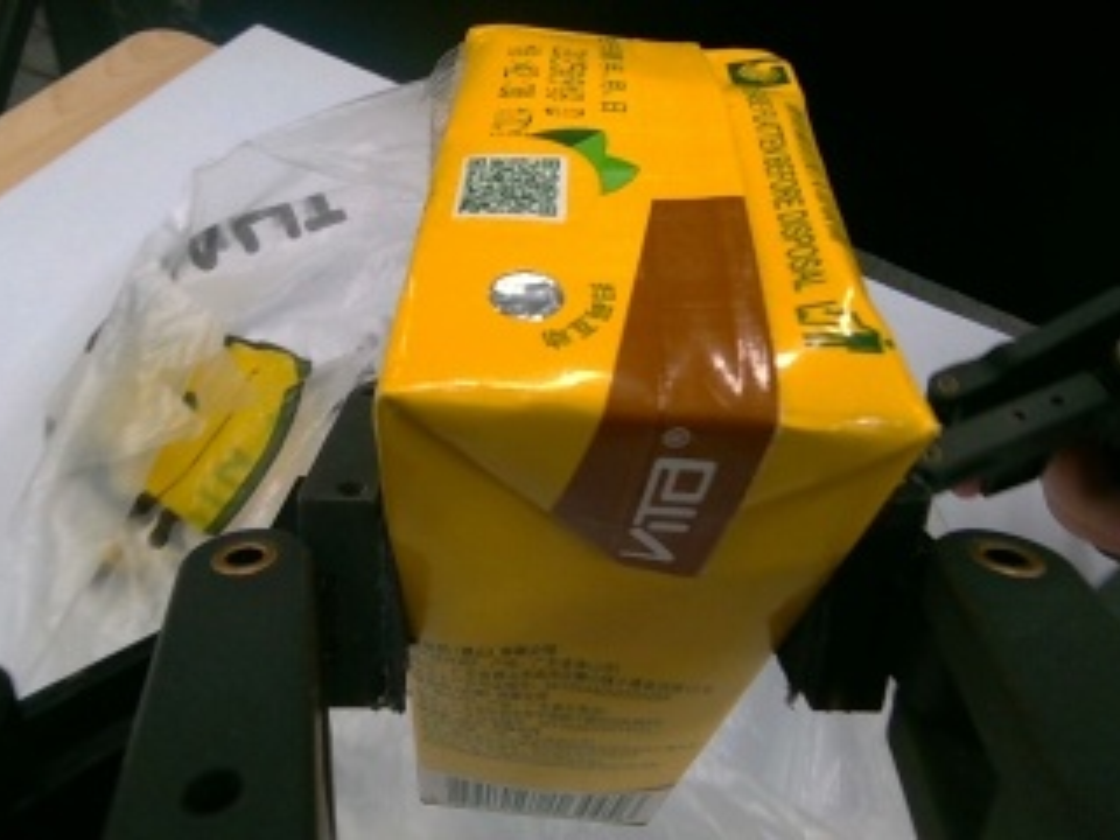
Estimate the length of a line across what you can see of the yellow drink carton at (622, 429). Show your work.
Real span ≈ 4.3 cm
Opposite edges: (380, 404), (916, 460)
Span in pixels = sqrt((916 - 380)^2 + (460 - 404)^2) = 539 px
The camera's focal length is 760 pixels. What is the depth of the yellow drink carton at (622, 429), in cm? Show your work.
Distance from the camera = focal length * real span / span in pixels = 760 * 4.3 / 539 = 6.1 cm
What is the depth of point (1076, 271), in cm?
43.5
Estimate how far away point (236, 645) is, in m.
0.06
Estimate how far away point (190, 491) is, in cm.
22.5
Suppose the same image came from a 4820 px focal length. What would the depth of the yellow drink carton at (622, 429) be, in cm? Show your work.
Distance from the camera = focal length * real span / span in pixels = 4820 * 4.3 / 539 = 38.5 cm
